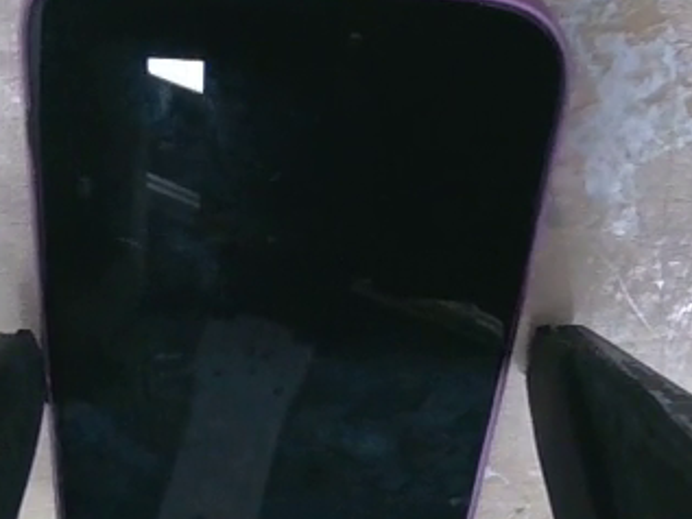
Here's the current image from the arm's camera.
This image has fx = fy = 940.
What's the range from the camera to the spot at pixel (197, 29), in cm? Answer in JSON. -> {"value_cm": 11.8}
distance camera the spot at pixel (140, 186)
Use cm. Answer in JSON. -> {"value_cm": 13.0}
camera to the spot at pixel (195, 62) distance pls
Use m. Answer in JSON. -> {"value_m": 0.121}
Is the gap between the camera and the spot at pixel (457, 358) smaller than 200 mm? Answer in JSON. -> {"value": true}
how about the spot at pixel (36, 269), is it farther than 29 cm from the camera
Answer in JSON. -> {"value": false}
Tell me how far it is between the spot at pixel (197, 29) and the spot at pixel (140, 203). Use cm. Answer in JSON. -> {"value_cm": 2.7}
